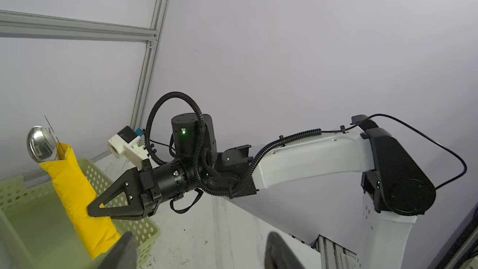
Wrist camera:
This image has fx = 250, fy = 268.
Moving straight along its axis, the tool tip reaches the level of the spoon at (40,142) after 26.4 centimeters.
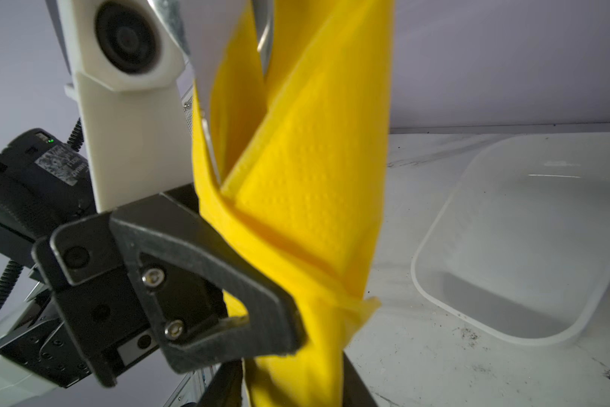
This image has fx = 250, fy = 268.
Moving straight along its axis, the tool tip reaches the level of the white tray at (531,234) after 21.7 centimeters.
